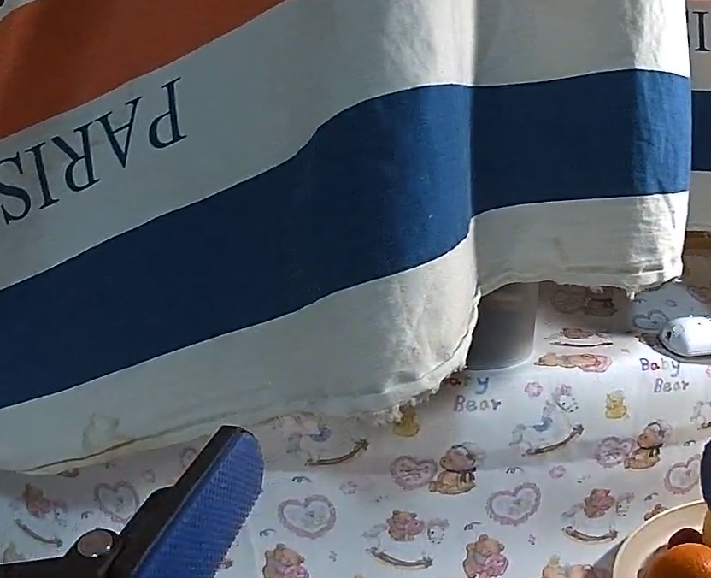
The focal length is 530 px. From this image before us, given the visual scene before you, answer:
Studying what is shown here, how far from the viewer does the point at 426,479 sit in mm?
308

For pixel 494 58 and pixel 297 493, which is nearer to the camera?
pixel 494 58

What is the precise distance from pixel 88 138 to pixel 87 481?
0.724 ft

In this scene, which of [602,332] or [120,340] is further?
[602,332]

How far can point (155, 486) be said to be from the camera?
1.027 feet

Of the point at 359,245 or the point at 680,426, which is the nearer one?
the point at 359,245

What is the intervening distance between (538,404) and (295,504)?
16.5 centimetres

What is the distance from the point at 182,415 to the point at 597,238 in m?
0.224

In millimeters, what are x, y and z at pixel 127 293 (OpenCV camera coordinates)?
(-114, 3, 244)

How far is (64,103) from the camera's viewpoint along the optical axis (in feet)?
0.786

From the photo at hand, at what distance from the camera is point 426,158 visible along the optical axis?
0.183 meters

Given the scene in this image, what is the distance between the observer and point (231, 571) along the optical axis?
0.312 m

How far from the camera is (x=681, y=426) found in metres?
0.300

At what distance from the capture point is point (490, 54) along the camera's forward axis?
243 mm

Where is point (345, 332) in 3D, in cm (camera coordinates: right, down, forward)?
(-0.4, 1.6, 19.8)

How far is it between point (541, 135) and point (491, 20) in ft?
0.221

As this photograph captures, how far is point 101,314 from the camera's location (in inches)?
9.68
